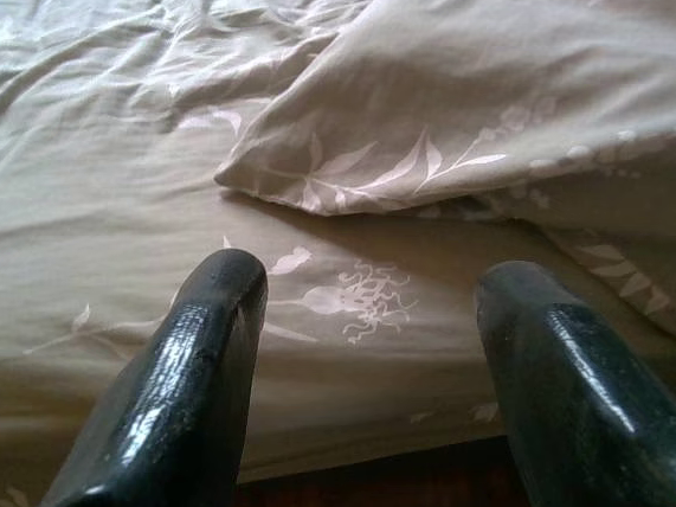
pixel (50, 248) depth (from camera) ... 351 mm
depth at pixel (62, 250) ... 350 mm
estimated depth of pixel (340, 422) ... 335 mm
